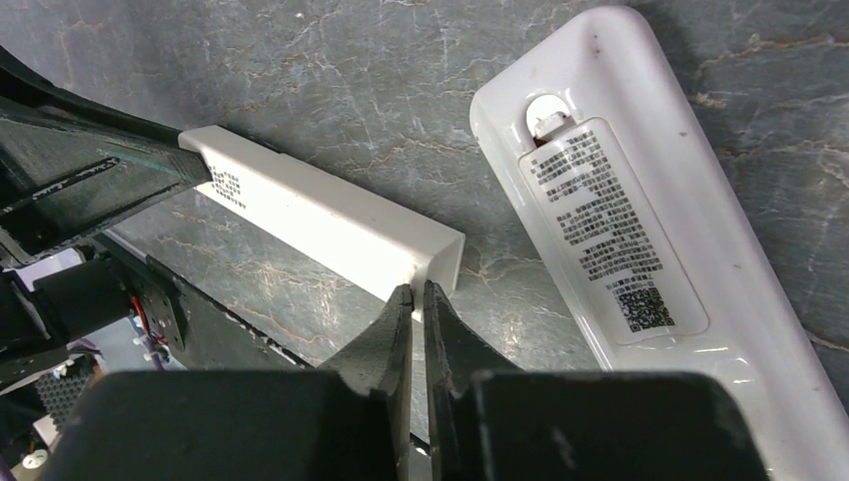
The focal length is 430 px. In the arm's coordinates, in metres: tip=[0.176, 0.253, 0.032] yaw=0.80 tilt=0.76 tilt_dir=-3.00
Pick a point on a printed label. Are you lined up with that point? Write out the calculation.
Printed label: pixel (621, 220)
Where the gripper would land, going straight down: (453, 266)
Error right in the picture ≈ 0.059 m
Error up in the picture ≈ 0.042 m
Picture right, in the arm's axes = (cos(yaw), sin(yaw)) = (cos(0.80), sin(0.80)) = (0.697, 0.717)
Picture up, in the arm's axes = (-sin(yaw), cos(yaw)) = (-0.717, 0.697)
Move = error right × picture right + error up × picture up = 0.059 × (0.697, 0.717) + 0.042 × (-0.717, 0.697) = (0.011, 0.072) m
Goal = tip + move = (0.176, 0.253) + (0.011, 0.072) = (0.187, 0.325) m
Distance to move = √(0.011² + 0.072²) = 0.073 m
Lined up (within 0.02 m)? 0.073 ≥ 0.02, so no
